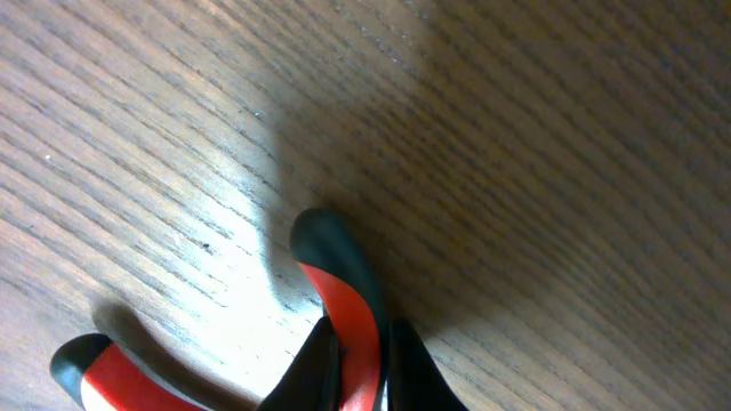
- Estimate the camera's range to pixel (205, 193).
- 8.7 cm.
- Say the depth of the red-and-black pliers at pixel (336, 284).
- 8.1 cm.
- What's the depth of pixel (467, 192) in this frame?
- 8.3 cm.
